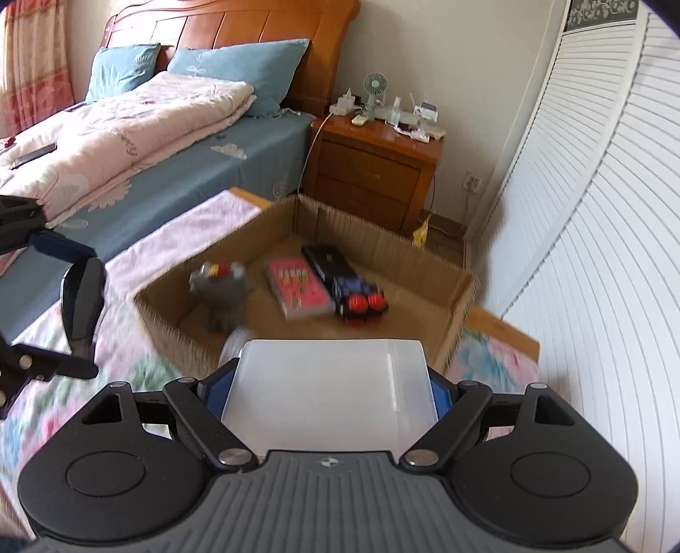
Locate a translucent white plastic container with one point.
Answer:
(330, 389)

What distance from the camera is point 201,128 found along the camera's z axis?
880 millimetres

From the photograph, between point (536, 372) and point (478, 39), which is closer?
point (536, 372)

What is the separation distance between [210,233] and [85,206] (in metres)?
0.46

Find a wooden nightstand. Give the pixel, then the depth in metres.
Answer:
(374, 170), 1.102 metres

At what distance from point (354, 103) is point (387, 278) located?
1.12 metres

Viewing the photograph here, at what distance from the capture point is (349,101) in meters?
1.13

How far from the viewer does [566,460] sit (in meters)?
0.04

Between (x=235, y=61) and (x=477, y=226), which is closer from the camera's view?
(x=235, y=61)

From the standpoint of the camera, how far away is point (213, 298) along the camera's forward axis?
0.27m

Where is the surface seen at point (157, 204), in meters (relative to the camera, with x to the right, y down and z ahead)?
(-0.385, -0.196, 0.623)

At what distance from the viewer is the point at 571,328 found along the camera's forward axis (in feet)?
1.40

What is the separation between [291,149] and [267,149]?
0.555 ft

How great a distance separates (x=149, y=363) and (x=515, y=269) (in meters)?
0.95

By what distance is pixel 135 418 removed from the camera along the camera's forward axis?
63mm

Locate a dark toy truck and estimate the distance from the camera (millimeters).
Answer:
[344,281], 346 millimeters

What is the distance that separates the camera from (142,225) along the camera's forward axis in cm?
57.3

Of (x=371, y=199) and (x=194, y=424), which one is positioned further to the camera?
(x=371, y=199)

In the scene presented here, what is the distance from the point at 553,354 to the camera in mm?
458

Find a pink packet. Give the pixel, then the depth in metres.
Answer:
(298, 287), 0.347 metres

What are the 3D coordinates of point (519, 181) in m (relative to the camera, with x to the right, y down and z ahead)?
(0.750, -0.433, 1.031)
